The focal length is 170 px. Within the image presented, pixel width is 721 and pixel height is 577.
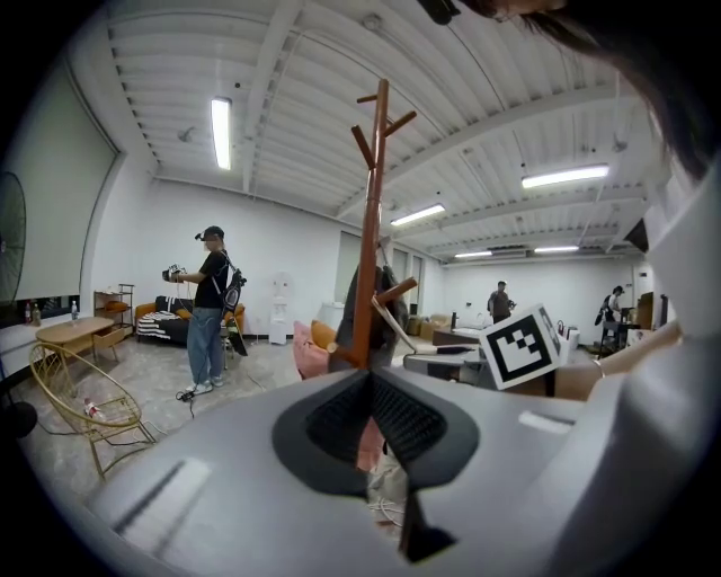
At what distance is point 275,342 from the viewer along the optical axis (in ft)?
8.730

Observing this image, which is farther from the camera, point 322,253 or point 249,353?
point 322,253

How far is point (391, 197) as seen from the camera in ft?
9.207

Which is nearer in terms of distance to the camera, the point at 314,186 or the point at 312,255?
the point at 314,186

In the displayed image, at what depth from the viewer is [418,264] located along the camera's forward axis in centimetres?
497.4

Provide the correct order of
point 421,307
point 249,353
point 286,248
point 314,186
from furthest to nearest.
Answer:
point 421,307
point 286,248
point 314,186
point 249,353

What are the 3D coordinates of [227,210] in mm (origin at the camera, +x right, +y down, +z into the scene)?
(-2399, -1341, 2369)

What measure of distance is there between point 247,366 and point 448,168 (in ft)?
12.005

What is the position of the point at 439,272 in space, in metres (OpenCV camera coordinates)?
(2.495, -0.454, 5.227)

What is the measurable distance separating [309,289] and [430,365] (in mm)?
3289

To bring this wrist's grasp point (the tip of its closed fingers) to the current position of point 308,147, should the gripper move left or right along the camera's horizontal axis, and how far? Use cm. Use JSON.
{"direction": "left", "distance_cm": 71.5}

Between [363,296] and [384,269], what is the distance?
0.236ft

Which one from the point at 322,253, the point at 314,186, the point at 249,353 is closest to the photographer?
the point at 249,353

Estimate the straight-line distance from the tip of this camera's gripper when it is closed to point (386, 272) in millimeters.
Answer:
230

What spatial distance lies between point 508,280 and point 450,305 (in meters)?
1.916

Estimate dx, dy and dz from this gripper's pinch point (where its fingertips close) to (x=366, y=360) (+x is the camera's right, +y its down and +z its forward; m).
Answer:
(-0.002, 0.082, 0.184)

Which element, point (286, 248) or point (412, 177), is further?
point (286, 248)

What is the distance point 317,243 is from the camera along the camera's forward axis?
11.035 ft

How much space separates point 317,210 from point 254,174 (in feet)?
4.407

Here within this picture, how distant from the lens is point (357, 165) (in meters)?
2.108

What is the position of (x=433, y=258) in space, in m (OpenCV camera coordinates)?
(2.233, -0.878, 5.150)

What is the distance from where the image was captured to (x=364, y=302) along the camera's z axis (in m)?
0.294

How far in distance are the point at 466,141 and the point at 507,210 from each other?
5.994ft

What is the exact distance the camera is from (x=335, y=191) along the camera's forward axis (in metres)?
2.796

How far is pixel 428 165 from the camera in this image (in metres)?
1.723

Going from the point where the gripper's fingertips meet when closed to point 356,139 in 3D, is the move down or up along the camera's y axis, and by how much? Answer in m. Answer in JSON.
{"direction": "up", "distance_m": 0.337}

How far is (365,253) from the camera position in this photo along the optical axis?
0.303 meters
